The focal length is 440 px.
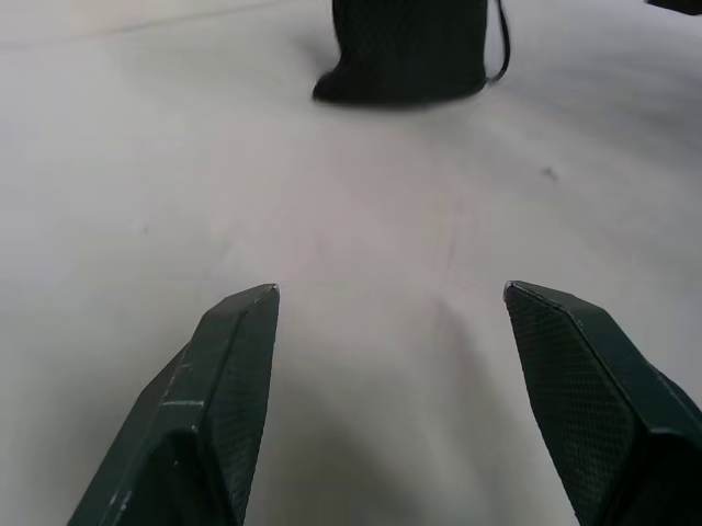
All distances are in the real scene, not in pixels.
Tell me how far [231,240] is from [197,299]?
0.025 meters

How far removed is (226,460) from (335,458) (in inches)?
1.42

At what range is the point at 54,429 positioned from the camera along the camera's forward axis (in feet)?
0.287

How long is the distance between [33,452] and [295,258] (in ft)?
0.252

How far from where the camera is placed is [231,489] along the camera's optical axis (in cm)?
6.6

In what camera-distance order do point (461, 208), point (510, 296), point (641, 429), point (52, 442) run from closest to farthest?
point (641, 429) → point (52, 442) → point (510, 296) → point (461, 208)

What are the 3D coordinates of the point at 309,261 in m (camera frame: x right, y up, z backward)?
(-0.013, 0.001, -0.133)

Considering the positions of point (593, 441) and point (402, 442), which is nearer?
point (593, 441)

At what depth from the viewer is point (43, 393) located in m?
0.092

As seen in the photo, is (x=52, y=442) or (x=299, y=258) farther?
(x=299, y=258)

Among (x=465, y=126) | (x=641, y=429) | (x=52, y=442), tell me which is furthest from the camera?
(x=465, y=126)

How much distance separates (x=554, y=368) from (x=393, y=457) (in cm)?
4.2

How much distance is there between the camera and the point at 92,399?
3.63 inches

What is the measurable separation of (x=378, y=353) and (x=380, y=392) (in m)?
0.011

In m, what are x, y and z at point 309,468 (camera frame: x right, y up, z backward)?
(-0.009, -0.043, -0.091)

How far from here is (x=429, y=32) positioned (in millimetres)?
185

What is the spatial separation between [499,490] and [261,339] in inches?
2.40

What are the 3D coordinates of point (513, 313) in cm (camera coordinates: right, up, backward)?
(4.1, -1.3, -11.1)

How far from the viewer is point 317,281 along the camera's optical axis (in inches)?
5.02

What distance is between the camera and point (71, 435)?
8.7 cm

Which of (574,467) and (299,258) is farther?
(299,258)

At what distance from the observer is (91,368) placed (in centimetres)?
9.7

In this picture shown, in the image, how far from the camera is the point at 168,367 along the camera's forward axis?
0.224ft
